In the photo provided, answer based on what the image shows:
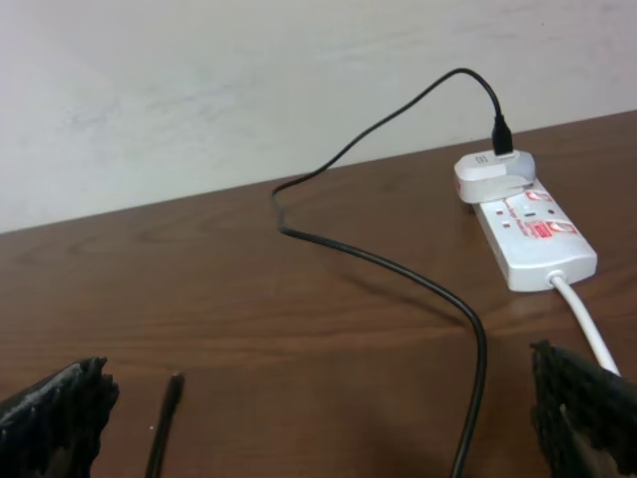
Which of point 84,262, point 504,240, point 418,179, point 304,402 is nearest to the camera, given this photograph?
point 304,402

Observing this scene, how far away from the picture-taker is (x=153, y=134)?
1.994ft

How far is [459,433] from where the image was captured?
0.822 feet

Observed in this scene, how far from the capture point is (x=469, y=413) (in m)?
0.258

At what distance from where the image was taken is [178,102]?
1.909ft

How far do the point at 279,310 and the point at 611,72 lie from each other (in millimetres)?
507

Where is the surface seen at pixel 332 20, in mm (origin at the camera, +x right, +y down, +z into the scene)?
(17, -266, 523)

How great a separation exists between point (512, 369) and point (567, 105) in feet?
1.419

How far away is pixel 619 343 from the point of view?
27.5 centimetres

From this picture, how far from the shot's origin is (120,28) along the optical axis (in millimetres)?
536

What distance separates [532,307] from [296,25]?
16.49 inches

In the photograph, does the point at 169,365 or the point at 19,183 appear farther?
the point at 19,183

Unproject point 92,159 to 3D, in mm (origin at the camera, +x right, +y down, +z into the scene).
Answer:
(-337, -118, 632)

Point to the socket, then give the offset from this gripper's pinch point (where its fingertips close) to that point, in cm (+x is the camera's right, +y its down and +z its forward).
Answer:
[532,235], offset (17.3, -3.7, 25.1)

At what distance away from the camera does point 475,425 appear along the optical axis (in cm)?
25.2

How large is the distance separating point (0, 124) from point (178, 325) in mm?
464

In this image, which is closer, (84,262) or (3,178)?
(84,262)

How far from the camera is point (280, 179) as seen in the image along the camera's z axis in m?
0.626
